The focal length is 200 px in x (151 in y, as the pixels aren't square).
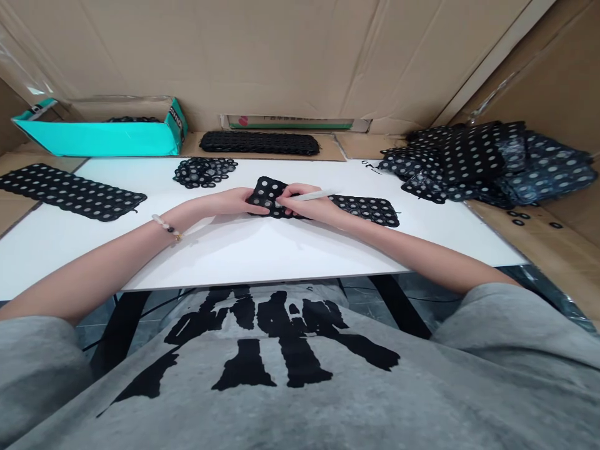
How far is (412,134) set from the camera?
0.661 metres

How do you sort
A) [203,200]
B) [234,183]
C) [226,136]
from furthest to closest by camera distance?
[226,136], [234,183], [203,200]

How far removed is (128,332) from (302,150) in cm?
62.4

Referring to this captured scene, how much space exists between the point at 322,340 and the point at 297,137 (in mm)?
598

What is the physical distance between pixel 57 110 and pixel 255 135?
0.480 meters

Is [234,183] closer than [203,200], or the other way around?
[203,200]

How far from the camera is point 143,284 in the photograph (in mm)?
259

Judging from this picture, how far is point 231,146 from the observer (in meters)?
0.495

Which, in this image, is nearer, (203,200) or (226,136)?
(203,200)

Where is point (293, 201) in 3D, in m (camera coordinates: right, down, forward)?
(-0.012, -0.054, 0.342)

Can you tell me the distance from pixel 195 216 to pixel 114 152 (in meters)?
0.387

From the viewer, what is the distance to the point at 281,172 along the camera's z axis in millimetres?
492

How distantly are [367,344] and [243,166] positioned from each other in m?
0.490

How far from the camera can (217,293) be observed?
335mm

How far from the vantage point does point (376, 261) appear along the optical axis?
347mm

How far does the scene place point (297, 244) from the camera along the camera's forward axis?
341 millimetres

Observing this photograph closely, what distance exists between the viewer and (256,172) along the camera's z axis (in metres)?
0.478

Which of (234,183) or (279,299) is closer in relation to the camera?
(279,299)

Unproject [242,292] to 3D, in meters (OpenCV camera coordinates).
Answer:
(-0.099, 0.151, 0.334)

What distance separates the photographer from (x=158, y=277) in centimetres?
26.9

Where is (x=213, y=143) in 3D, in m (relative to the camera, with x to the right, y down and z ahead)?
(-0.222, -0.279, 0.490)

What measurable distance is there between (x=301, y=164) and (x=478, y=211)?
41.3 cm

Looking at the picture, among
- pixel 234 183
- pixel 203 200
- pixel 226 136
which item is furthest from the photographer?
pixel 226 136
